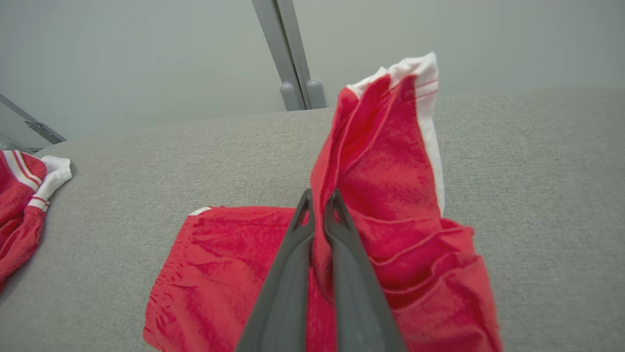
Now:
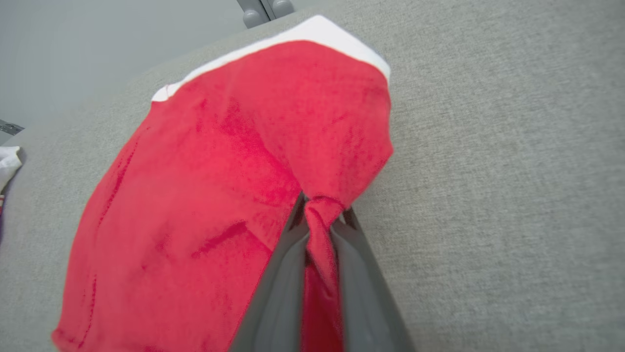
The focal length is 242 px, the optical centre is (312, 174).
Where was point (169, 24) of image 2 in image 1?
[217, 79]
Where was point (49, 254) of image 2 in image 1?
[94, 267]
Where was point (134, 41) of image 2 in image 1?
[182, 85]
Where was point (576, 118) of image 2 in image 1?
[516, 243]
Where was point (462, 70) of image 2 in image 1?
[445, 192]
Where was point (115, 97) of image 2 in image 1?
[173, 142]
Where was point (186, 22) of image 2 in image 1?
[231, 81]
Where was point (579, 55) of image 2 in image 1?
[524, 198]
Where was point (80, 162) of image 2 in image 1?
[136, 192]
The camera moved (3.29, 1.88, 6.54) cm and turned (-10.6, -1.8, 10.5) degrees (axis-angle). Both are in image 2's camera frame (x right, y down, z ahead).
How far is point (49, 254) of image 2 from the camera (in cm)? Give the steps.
Same point in image 1: (94, 267)
Lens distortion: too large to triangulate
Depth ≈ 20.6 cm
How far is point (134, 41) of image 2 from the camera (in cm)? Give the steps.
Same point in image 1: (182, 85)
Lens distortion: too large to triangulate
Depth ≈ 54.4 cm
